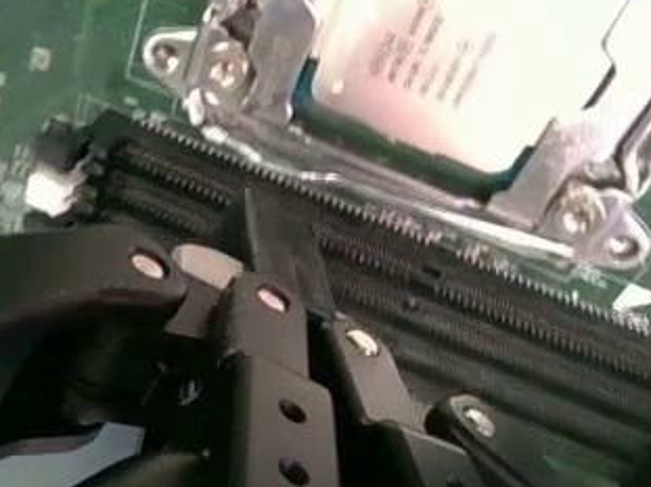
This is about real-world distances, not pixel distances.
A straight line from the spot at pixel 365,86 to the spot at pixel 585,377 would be 8.2cm long.
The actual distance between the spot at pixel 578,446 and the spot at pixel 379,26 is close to 10.9cm.
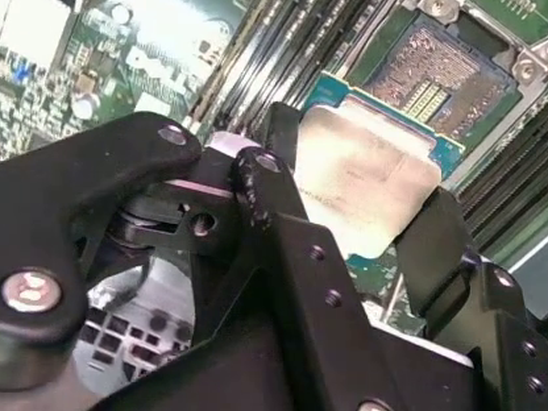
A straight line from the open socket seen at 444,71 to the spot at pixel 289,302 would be 16.1cm long.
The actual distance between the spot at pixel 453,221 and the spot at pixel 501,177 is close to 11.7cm.
